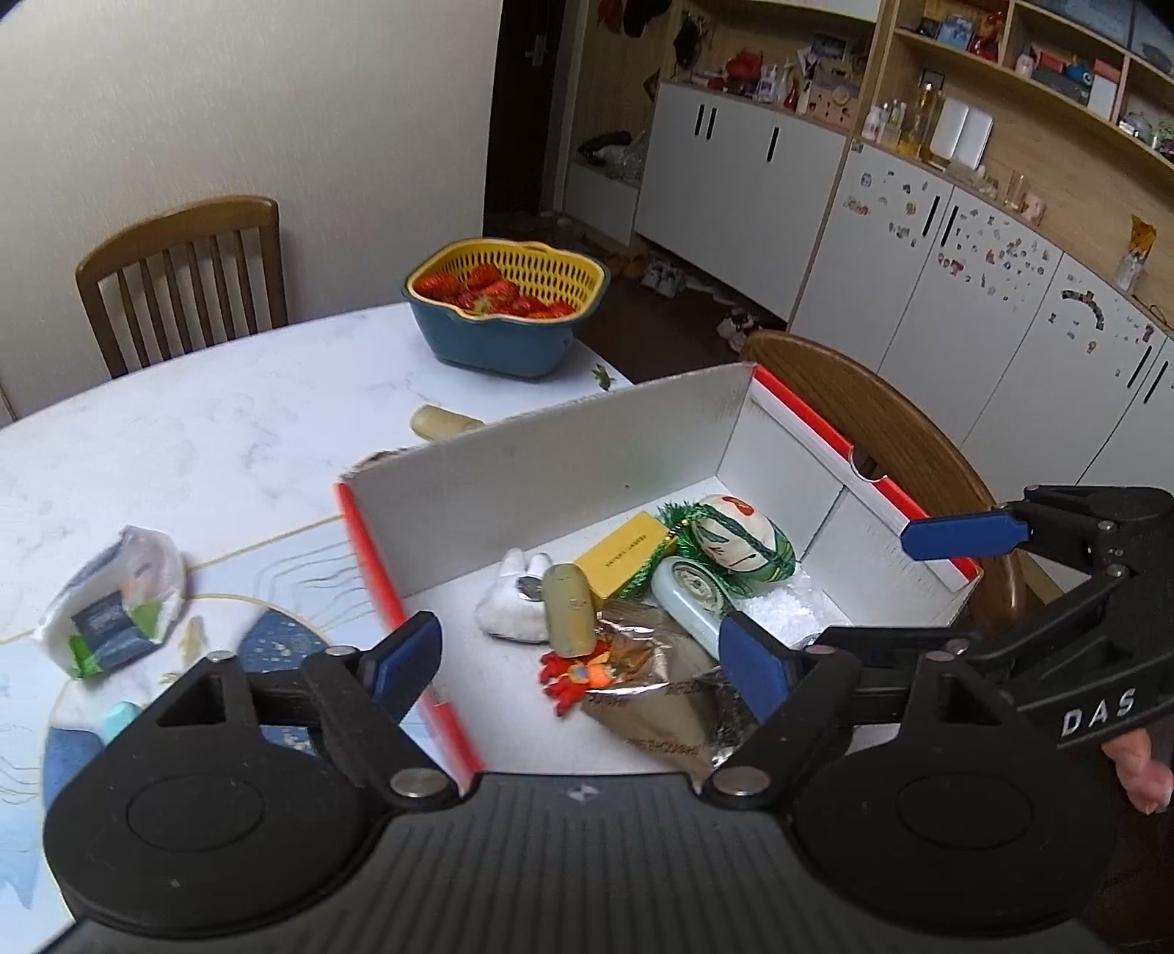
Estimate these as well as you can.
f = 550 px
Ignore everything else; how wide is the yellow box (meters)?

0.028 meters.

Checking: how far is the yellow box from my camera right now (meters)?

0.324 meters.

